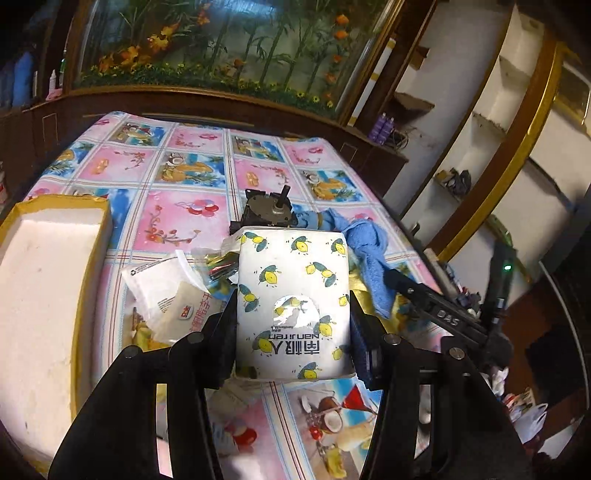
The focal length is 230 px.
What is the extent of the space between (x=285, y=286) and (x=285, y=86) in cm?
141.7

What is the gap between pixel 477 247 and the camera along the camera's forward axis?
101.4 cm

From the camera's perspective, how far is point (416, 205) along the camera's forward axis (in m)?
1.29

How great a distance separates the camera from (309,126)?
128.6 centimetres

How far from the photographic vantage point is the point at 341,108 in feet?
4.29

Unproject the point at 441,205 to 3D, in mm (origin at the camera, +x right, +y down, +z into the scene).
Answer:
(941, -231, 1218)

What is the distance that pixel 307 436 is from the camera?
0.490 feet

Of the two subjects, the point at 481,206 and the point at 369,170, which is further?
the point at 369,170

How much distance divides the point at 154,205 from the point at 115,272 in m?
0.12

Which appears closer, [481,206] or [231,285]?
[231,285]

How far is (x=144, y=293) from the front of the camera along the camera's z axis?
0.604 feet

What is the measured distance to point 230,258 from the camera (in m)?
0.25

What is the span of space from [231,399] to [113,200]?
0.983 feet

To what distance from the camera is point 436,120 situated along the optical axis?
1.26m

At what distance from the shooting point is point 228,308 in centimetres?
9.4

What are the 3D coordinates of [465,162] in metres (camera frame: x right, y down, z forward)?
(1.059, -0.486, 1.039)

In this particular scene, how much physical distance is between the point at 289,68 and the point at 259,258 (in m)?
1.42

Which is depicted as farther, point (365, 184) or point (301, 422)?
point (365, 184)

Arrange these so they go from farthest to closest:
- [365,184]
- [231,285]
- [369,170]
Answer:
1. [369,170]
2. [365,184]
3. [231,285]

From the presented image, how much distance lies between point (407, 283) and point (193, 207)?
11.43 inches

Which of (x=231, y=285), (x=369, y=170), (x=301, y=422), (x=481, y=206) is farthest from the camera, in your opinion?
(x=369, y=170)

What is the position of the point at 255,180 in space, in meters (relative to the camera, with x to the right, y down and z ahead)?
(-0.072, -0.116, 0.416)

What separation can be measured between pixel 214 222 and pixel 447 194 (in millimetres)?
1391
